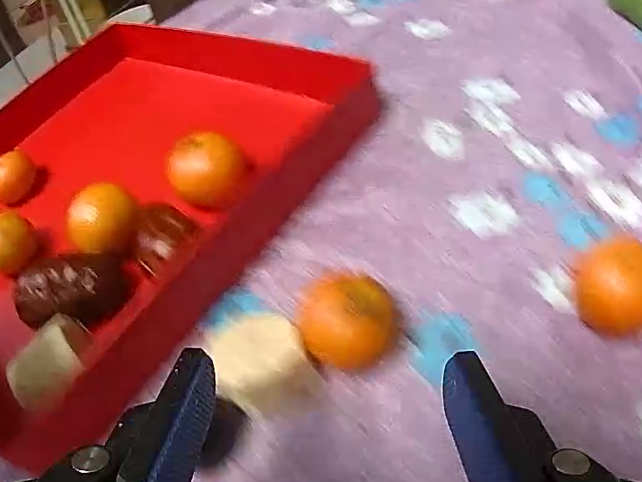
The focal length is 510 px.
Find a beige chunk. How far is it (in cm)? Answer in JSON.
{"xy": [266, 372], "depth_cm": 15.3}
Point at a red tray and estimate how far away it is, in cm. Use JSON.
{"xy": [108, 115], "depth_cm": 31.9}
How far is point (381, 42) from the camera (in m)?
0.324
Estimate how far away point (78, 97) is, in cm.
34.6
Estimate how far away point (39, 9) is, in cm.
344.1
